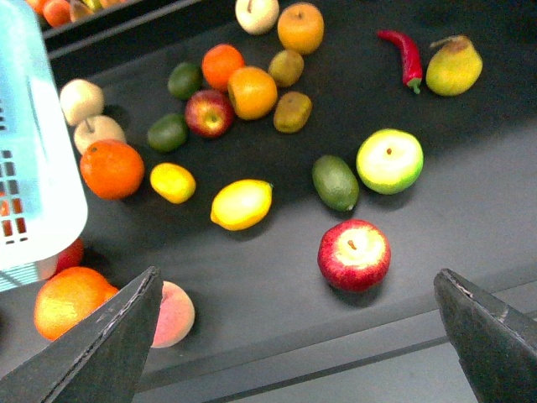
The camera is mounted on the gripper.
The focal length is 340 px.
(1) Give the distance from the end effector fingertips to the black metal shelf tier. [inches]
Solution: about 16.7 inches
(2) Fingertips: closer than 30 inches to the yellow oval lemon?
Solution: yes
